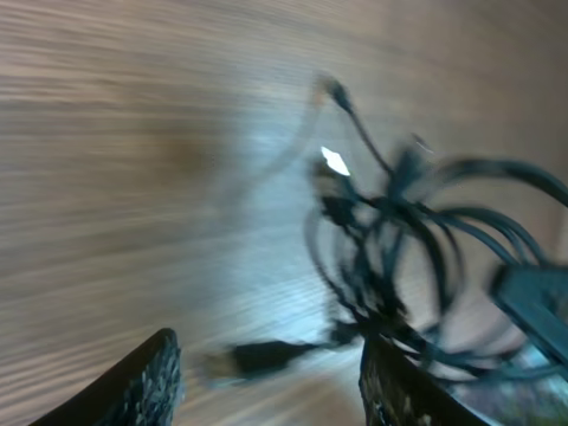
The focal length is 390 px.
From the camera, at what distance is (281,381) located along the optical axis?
0.313 m

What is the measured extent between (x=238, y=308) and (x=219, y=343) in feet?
0.089

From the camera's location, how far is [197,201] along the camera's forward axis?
23.1 cm

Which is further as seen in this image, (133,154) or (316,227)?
(316,227)

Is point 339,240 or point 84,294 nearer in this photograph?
point 84,294

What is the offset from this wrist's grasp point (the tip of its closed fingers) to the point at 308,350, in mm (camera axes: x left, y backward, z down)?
(-24, -232, 83)

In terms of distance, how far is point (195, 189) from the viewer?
0.751ft

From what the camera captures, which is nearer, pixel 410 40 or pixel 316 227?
pixel 316 227

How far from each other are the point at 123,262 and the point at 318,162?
0.153 meters

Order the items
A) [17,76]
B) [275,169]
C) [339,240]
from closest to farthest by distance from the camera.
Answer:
[17,76] < [275,169] < [339,240]

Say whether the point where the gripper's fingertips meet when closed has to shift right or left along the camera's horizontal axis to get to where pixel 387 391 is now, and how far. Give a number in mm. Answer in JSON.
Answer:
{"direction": "right", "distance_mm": 23}

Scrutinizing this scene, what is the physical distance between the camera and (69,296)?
19.5cm

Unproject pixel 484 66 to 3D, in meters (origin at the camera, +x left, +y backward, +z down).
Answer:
(-0.217, -0.418, -0.158)

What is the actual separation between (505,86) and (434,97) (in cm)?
15.4

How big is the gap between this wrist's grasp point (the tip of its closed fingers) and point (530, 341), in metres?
0.128

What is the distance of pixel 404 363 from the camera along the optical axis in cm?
7.5

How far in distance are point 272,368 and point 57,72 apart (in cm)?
24.8

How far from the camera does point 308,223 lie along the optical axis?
29.5 cm

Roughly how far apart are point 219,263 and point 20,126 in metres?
0.133

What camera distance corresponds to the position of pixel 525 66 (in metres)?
0.482

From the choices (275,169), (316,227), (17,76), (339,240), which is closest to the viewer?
(17,76)

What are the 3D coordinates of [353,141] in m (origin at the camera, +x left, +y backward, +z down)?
(-0.055, -0.307, -0.057)

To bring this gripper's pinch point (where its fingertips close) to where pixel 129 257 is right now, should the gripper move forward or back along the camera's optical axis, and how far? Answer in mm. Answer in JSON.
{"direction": "forward", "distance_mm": 116}

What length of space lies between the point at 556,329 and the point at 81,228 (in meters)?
0.218

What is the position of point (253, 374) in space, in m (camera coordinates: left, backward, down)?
(0.023, -0.291, 0.123)

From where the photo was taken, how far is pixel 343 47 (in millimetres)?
282

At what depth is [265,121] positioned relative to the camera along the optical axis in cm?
25.1
